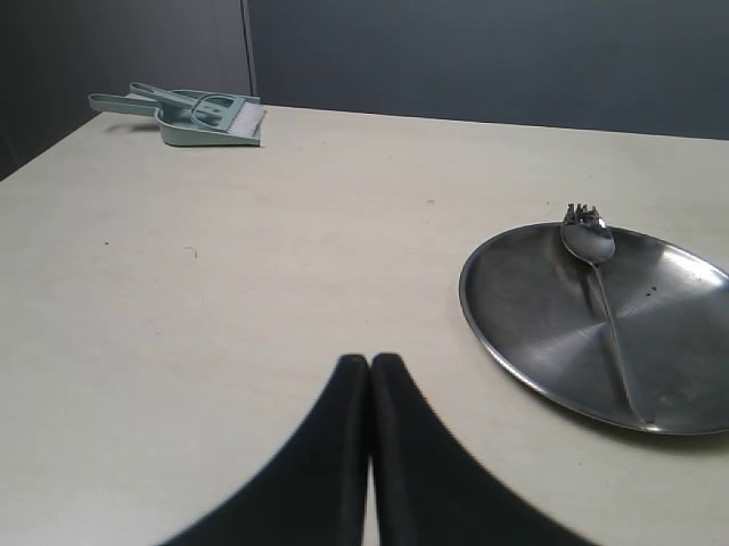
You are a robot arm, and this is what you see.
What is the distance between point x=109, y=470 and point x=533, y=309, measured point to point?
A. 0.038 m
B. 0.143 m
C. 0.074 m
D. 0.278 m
D

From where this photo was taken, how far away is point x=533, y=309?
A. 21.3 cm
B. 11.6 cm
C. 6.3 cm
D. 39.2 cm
D

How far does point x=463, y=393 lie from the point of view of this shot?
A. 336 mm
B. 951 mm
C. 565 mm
A

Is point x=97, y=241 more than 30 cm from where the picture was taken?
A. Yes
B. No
A

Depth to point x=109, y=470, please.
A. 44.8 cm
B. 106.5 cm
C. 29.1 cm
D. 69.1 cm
C

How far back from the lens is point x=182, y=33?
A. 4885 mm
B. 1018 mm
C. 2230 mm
B

